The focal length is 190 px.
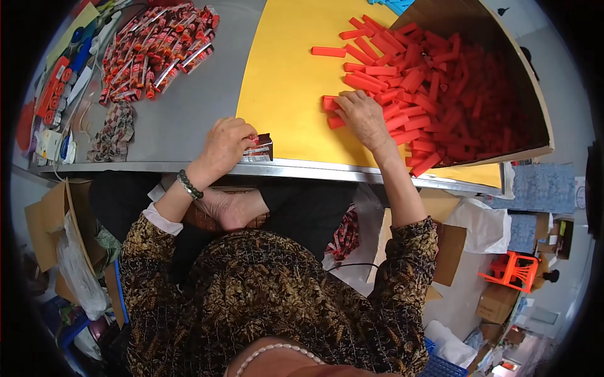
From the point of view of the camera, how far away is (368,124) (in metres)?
0.309

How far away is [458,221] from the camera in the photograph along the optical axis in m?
0.750

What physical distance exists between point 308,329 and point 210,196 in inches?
15.04

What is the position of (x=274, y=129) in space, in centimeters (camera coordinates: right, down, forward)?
(-6.3, -12.0, 36.6)

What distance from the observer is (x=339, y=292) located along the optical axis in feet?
0.930

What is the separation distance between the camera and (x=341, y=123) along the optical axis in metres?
0.377

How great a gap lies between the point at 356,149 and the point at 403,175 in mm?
125

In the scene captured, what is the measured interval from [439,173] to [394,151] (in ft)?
0.828

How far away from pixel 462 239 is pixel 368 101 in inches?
31.96

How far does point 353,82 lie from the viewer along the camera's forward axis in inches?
14.74

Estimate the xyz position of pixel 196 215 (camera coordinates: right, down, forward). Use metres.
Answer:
(-0.309, 0.068, 0.480)

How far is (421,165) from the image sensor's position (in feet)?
1.323

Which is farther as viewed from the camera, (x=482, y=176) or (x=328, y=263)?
(x=328, y=263)

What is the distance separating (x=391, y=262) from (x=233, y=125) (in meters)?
0.336

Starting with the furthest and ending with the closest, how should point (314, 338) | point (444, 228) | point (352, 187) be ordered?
1. point (444, 228)
2. point (352, 187)
3. point (314, 338)

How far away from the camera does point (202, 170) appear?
25.8 cm

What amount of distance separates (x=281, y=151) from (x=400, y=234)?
0.880ft

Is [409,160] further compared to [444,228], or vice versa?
[444,228]

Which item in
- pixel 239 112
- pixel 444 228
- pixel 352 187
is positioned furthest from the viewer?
pixel 444 228

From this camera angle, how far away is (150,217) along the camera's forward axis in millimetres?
217

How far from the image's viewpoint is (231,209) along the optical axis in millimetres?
451

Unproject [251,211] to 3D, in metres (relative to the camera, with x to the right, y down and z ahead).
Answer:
(-0.140, 0.053, 0.474)
